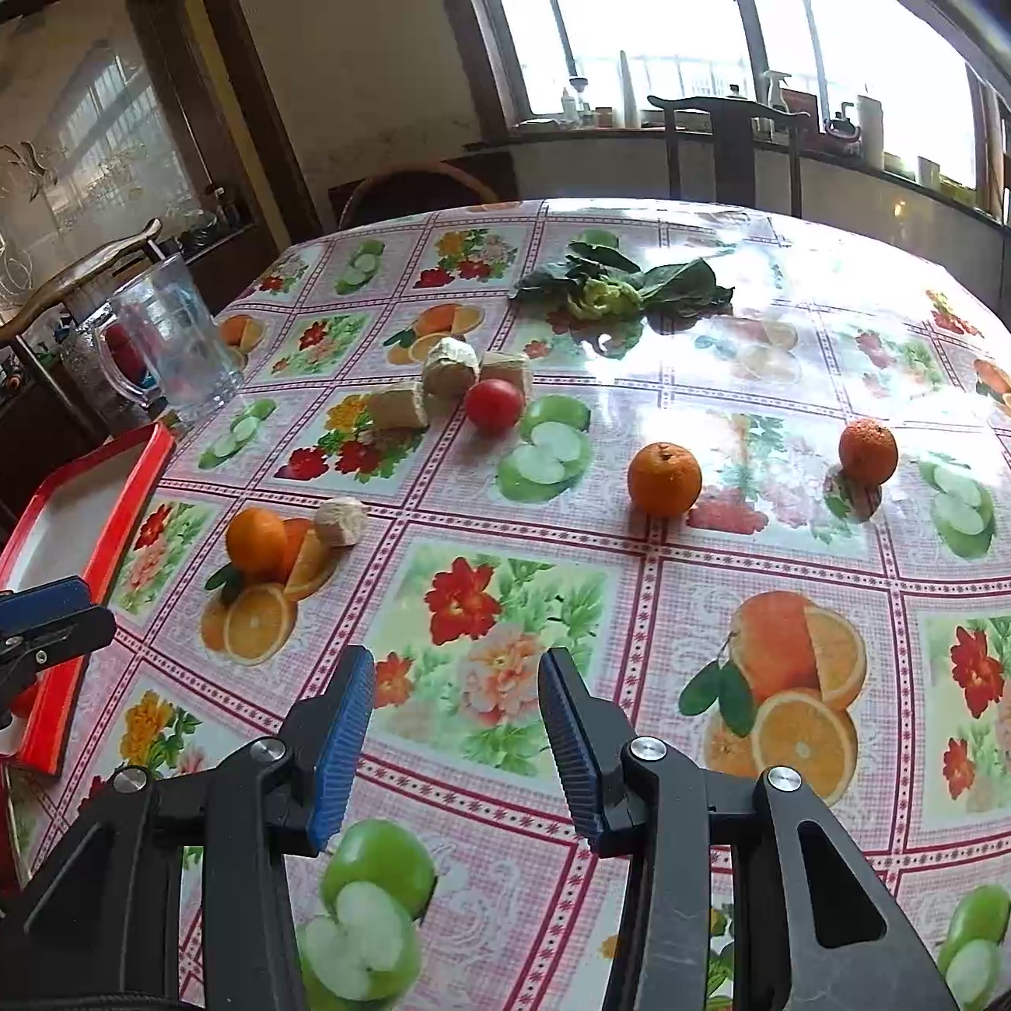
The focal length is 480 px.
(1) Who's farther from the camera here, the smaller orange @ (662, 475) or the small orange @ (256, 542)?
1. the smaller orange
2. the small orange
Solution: 2.
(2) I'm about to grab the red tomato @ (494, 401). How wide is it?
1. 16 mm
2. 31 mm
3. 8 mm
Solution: 2.
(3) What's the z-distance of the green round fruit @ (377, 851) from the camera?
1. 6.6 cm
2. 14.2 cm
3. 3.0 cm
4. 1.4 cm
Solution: 2.
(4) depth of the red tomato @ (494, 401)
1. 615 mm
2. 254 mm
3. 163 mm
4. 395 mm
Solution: 2.
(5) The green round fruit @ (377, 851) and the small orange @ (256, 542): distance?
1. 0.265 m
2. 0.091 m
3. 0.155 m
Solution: 3.
